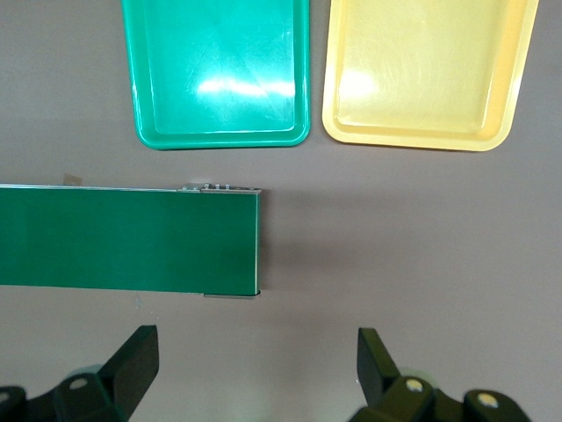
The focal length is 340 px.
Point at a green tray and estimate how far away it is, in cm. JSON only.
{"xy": [219, 66], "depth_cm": 49.0}
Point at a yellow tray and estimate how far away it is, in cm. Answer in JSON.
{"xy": [424, 74], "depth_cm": 48.1}
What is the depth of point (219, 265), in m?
0.487
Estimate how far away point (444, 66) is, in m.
0.478
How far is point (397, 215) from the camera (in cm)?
53.0
